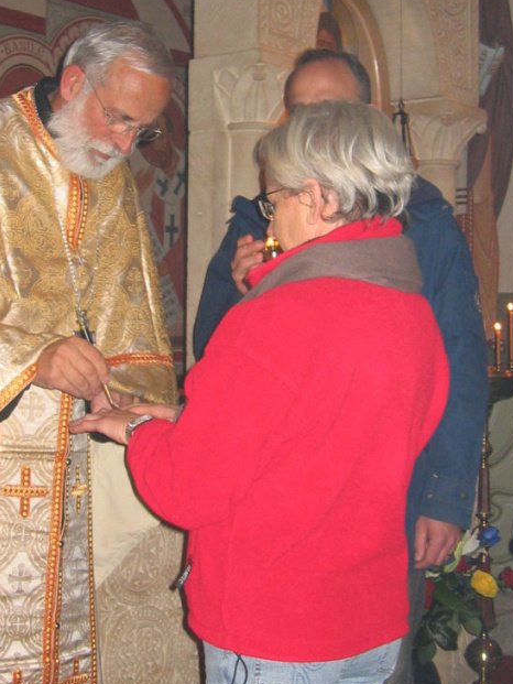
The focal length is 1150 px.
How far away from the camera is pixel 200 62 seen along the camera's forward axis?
3.46m

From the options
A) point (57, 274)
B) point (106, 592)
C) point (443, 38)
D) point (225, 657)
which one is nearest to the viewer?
point (225, 657)

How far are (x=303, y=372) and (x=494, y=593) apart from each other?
2.78m

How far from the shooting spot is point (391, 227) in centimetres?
185

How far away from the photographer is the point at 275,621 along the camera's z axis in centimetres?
177

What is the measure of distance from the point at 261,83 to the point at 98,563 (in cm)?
146

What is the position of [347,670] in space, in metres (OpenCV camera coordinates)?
(0.15, 0.54, 1.91)

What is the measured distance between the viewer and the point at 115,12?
22.5 ft

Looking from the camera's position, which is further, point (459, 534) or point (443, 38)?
point (443, 38)

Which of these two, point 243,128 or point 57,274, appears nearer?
point 57,274

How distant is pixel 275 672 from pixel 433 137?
292 centimetres

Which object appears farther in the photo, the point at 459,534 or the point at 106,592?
the point at 106,592

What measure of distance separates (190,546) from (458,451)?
922 millimetres

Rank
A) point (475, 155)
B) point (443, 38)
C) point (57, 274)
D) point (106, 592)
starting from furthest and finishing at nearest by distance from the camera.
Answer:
point (475, 155) → point (443, 38) → point (106, 592) → point (57, 274)

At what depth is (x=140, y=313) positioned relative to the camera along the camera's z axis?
2.75 meters

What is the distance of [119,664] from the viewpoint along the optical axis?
3268mm

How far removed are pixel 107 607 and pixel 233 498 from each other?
161cm

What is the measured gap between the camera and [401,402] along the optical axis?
177 centimetres

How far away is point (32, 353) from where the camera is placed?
2.24m

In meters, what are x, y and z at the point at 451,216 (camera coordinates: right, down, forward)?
(0.47, -0.30, 2.77)

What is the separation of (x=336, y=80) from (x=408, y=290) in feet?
3.72

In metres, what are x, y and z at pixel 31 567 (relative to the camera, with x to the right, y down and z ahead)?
(-0.47, 0.48, 2.44)

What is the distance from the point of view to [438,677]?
4.03m
